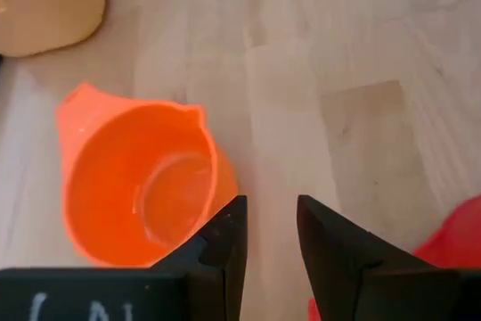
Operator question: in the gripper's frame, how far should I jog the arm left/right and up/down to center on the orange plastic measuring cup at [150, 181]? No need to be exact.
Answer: left: 0.07 metres, down: 0.02 metres
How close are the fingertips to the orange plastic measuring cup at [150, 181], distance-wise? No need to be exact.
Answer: 0.11 metres
